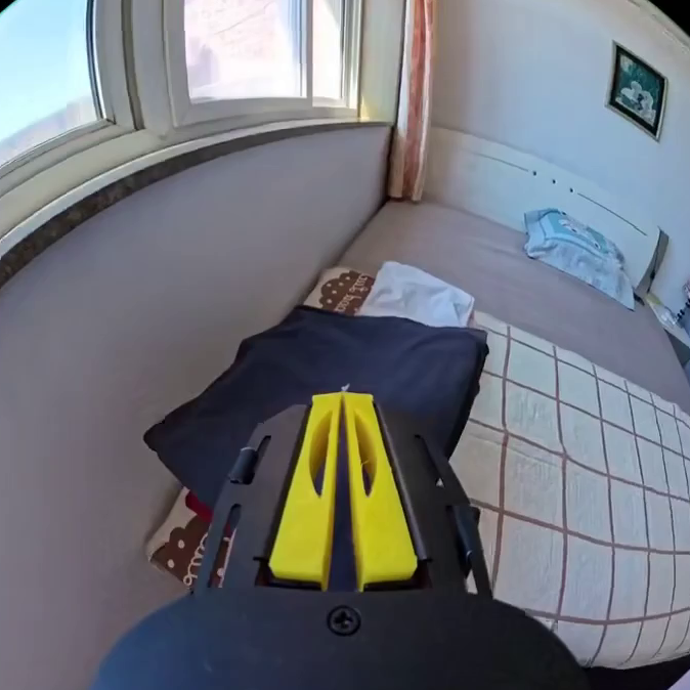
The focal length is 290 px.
Depth-wise, which is further back, the point at (x=372, y=200) or the point at (x=261, y=180)? Tell me briefly. -> I'd go with the point at (x=372, y=200).
What's the depth to the point at (x=345, y=276)? Tell me briefly. -> Around 963 mm.
Guess how far the point at (x=118, y=214) is from the lens. Tell me briefly. -> 317 mm.
What's the camera depth reading for the point at (x=431, y=236)? Tell me briefly. -> Around 1299 mm.
closest to cam between the point at (x=261, y=256) and the point at (x=361, y=215)? Tell me briefly. -> the point at (x=261, y=256)
Calculate the distance from the point at (x=372, y=200) to the point at (x=345, y=276). Tell me briefly. -> Approximately 700 mm.
Distance, the point at (x=261, y=256) to the point at (x=118, y=214)? Tell me briefly. -> They're about 383 mm apart.
I want to know how far the point at (x=431, y=236) is from the point at (x=361, y=215). Tell me briefly. -> About 339 mm.
